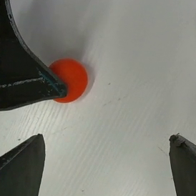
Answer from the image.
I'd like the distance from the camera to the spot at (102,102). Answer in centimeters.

32.0 cm

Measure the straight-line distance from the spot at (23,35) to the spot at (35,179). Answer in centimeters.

23.8 cm

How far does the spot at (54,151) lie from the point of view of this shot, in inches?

13.1 in

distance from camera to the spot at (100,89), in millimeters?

320 mm

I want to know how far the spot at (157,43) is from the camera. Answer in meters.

0.307 m

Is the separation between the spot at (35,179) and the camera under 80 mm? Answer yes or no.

No

